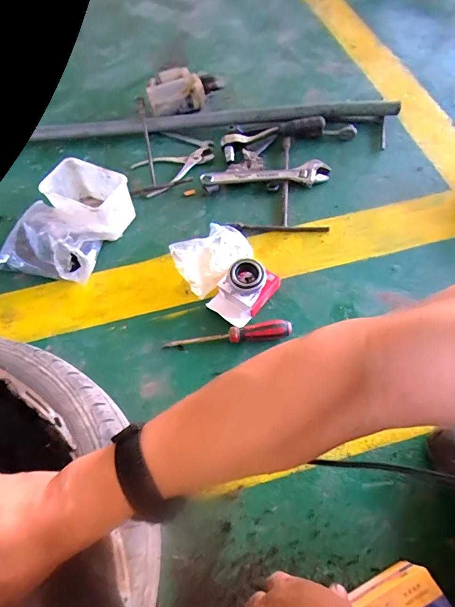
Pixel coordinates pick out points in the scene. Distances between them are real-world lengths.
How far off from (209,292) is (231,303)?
0.05 meters

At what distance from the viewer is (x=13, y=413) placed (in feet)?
1.23

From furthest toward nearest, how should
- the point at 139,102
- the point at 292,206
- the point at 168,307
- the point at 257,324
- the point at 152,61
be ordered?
1. the point at 152,61
2. the point at 139,102
3. the point at 292,206
4. the point at 168,307
5. the point at 257,324

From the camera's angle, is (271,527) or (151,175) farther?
(151,175)

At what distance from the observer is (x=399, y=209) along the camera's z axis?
779mm

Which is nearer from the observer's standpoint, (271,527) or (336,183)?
(271,527)

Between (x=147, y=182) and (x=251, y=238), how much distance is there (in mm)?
280

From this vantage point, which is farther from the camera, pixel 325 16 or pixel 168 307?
pixel 325 16

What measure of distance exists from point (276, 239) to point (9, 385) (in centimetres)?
54.6

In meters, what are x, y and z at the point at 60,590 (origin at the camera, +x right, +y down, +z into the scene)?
(-0.158, 0.271, 0.352)

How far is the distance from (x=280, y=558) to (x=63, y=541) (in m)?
0.35

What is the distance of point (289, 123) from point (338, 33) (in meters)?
0.47

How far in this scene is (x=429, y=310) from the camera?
0.770ft

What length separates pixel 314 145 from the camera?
865 mm

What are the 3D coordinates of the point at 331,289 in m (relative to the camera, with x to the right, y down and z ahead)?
(0.193, -0.026, 0.694)

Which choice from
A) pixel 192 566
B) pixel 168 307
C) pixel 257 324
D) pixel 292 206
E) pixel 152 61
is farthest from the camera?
pixel 152 61

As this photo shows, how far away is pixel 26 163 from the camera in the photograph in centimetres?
91.7

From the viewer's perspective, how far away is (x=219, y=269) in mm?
692

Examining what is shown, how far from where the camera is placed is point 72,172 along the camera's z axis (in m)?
0.78

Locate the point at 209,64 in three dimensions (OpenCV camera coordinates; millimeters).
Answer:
(-54, -715, 1118)

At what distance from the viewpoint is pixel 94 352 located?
2.146ft

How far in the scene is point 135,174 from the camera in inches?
33.56
